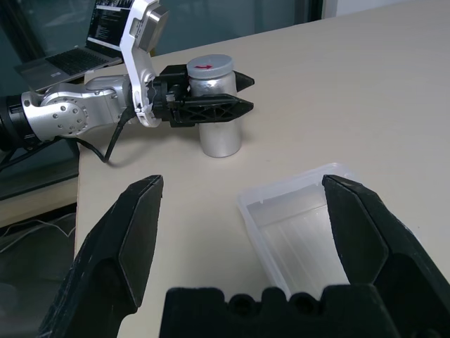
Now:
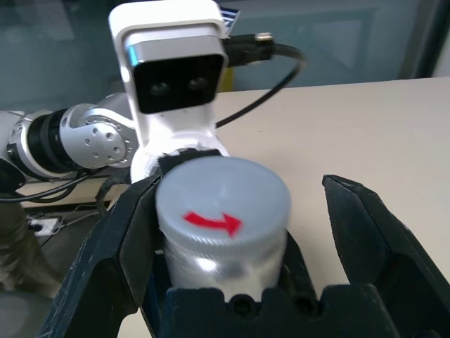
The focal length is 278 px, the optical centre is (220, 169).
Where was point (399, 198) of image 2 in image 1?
[328, 100]
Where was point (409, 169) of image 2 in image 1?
[329, 82]
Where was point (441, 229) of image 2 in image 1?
[362, 110]
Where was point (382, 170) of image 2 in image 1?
[311, 87]
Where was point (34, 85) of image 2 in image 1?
out of view
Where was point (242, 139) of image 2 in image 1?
hidden
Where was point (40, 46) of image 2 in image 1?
out of view
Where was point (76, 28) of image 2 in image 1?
out of view
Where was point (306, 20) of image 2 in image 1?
out of view
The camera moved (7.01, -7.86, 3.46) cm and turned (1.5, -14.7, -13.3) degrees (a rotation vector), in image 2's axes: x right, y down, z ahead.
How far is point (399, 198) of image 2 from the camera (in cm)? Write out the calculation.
Same point in image 1: (328, 100)
Lens distortion: small
With the camera's turn undone = (328, 100) rotated by (-1.5, 14.7, 13.3) degrees = (435, 137)
Disparity in y = 137 − 198 = -61 px
Pixels from centre = 137 − 169 = -32 px
Depth = (focal length × move down − pixels from centre × move ahead) / disparity = (278 × (-7.86) − (-32) × 3.46) / (-61) = (-2185.08 − (-110.72)) / (-61) = -2074.36 / (-61) = 34.0 cm
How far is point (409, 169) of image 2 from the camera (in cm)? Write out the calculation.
Same point in image 1: (329, 82)
Lens distortion: small
With the camera's turn undone = (329, 82) rotated by (-1.5, 14.7, 13.3) degrees = (441, 117)
Disparity in y = 117 − 169 = -52 px
Pixels from centre = 117 − 169 = -52 px
Depth = (focal length × move down − pixels from centre × move ahead) / disparity = (278 × (-7.86) − (-52) × 3.46) / (-52) = (-2185.08 − (-179.92)) / (-52) = -2005.16 / (-52) = 38.6 cm
